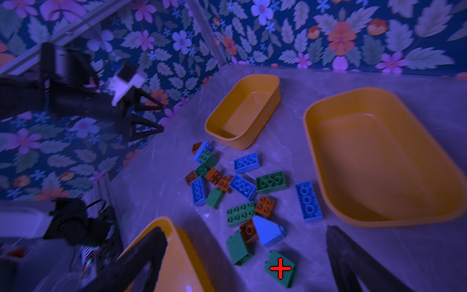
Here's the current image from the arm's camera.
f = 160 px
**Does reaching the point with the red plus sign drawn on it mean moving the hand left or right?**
right

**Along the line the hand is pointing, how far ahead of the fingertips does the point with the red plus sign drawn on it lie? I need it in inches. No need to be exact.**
3

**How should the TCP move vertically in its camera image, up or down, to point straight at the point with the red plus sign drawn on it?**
down

